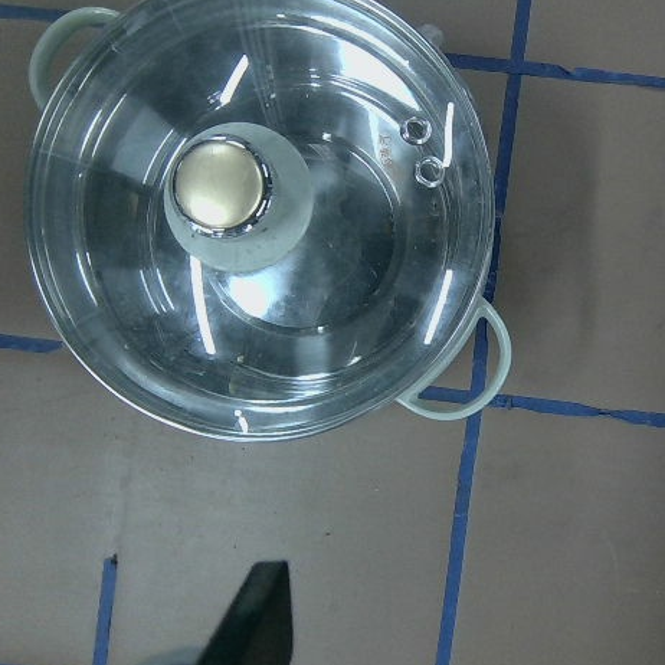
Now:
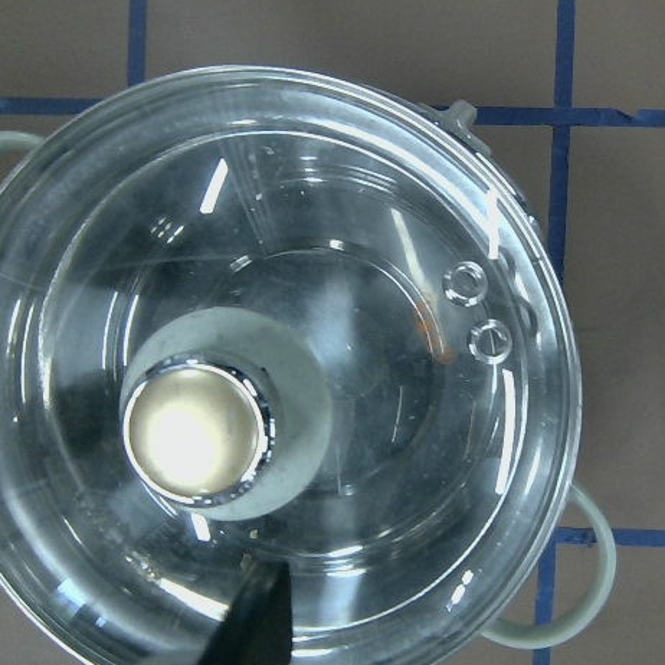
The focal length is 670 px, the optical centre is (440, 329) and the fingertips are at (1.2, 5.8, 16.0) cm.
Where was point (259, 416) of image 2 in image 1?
[263, 183]
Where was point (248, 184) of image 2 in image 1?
[265, 84]
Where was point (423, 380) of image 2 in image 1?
[385, 241]
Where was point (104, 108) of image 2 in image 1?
out of view
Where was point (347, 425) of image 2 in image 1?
[324, 273]
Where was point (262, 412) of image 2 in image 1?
[266, 182]
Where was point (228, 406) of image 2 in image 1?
[244, 171]
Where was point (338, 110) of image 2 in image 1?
[338, 9]
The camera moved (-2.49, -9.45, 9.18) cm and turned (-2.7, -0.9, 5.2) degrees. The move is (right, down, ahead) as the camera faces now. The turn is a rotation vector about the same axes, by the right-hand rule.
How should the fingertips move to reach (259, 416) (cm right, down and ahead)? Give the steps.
In image 1: (263, 183)
Lens distortion: small
Without the rotation = (263, 183) rotated by (2.7, 0.9, -5.2) degrees = (258, 167)
Parallax in y = 167 - 416 = -249 px
Pixels from centre = 167 - 329 = -162 px
Depth = (focal length * move down - pixels from centre * move ahead) / parallax = (670 * (-9.45) - (-162) * 9.18) / (-249) = (-6331.5 - (-1487.16)) / (-249) = -4844.34 / (-249) = 19.5 cm
Right of the camera = (x - centre x) * depth / focal length = (259 - 440) * 19.5 / 670 = -5.3 cm
Down from the camera = (y - centre y) * depth / focal length = (416 - 329) * 19.5 / 670 = 2.5 cm
Offset = (right, down, depth) - fingertips = (-5.3, 2.5, 19.5) - (1.2, 5.8, 16.0) = (-6.5, -3.3, 3.5) cm
Between the fingers? no
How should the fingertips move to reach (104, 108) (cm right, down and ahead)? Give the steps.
In image 1: out of view, so can't triangulate
Estimated depth: about 24.1 cm
Right of the camera = (x - centre x) * depth / focal length = (104 - 440) * 24.1 / 670 = -12.1 cm
Down from the camera = (y - centre y) * depth / focal length = (108 - 329) * 24.1 / 670 = -7.9 cm
Offset = (right, down, depth) - fingertips = (-12.1, -7.9, 24.1) - (1.2, 5.8, 16.0) = (-13.3, -13.7, 8.1) cm
Between the fingers? no
